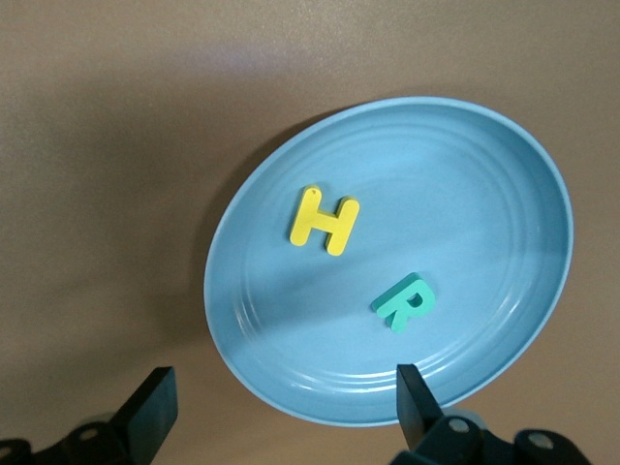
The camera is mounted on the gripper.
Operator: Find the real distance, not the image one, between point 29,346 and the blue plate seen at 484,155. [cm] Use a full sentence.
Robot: Measured point to point, point 29,346 and the blue plate seen at 484,155 are 26.6 centimeters apart.
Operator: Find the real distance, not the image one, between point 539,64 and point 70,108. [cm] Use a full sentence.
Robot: Measured point to point, point 539,64 and point 70,108 are 22.2 centimeters apart.
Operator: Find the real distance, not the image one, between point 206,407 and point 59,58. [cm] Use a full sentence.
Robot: Measured point to point, point 206,407 and point 59,58 are 21.0 centimeters apart.
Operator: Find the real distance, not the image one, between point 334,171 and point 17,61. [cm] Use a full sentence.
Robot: Measured point to point, point 334,171 and point 17,61 are 14.2 centimeters apart.
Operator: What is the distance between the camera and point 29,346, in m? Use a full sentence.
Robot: The z-distance from the camera to point 29,346 is 0.206 meters.
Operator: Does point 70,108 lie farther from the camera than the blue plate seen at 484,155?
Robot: no
